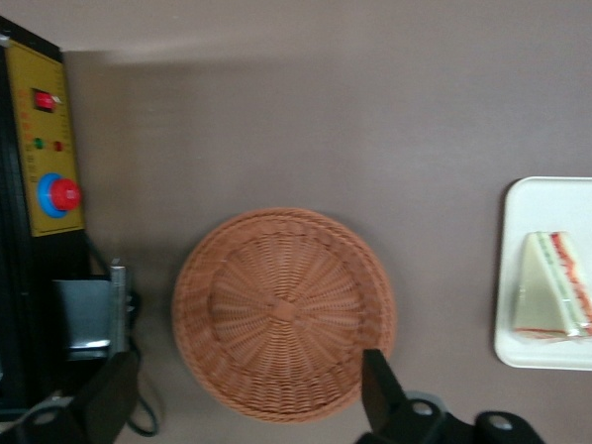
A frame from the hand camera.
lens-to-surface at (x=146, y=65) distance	53.8 cm
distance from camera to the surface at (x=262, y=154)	53.7 cm
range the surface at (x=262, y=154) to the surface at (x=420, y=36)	26.0 cm
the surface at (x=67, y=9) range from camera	54.0 cm
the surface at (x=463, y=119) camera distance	51.2 cm
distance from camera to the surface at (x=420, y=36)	50.6 cm
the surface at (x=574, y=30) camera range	49.2 cm
